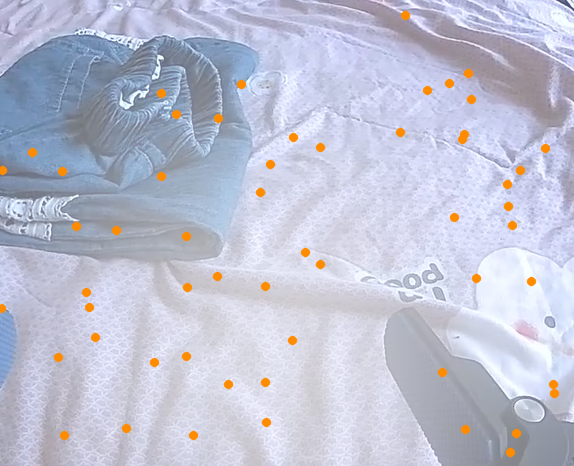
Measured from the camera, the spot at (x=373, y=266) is 22.9 centimeters away.
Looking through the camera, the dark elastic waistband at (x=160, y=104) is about 24.8 centimeters away.
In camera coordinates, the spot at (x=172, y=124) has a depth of 25.2 centimeters.
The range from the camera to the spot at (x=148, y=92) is 25.4 centimeters.
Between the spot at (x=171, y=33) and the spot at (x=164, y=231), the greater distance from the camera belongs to the spot at (x=171, y=33).
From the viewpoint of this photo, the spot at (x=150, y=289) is 22.4 centimeters away.
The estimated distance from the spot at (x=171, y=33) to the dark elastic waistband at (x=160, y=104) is 20.3 centimeters.
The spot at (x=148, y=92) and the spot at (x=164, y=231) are 9.1 centimeters apart.
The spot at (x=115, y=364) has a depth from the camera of 19.6 centimeters.
